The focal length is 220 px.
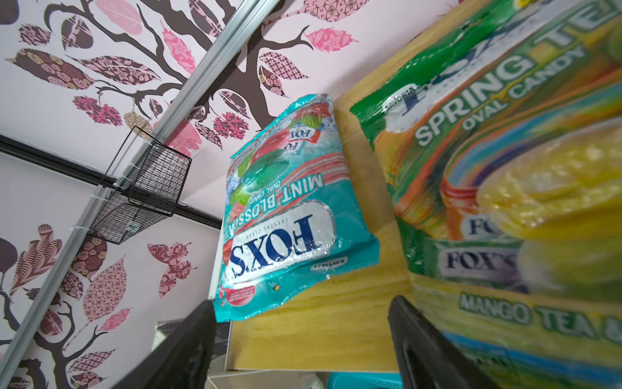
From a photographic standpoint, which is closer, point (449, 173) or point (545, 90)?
point (545, 90)

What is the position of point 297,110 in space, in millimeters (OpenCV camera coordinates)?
(-4, -61, 193)

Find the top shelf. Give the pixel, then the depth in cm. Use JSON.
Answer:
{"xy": [361, 161], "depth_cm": 15.5}

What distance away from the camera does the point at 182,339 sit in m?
0.07

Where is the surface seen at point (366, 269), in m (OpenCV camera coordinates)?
(0.037, 0.045, 0.124)

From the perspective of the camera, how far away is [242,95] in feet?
1.46

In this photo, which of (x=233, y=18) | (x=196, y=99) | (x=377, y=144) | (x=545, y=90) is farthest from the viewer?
(x=196, y=99)

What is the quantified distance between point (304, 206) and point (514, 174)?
3.85 inches

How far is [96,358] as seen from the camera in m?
0.59

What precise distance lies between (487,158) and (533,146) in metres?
0.01

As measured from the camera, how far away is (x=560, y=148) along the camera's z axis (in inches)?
2.56

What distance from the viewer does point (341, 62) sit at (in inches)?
15.15

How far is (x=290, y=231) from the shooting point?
14.0 cm

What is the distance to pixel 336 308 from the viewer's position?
5.06 inches

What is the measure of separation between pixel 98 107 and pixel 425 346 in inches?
26.25

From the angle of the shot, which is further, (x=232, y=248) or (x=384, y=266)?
(x=232, y=248)

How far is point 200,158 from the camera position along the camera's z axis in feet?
2.03

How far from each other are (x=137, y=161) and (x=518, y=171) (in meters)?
0.71
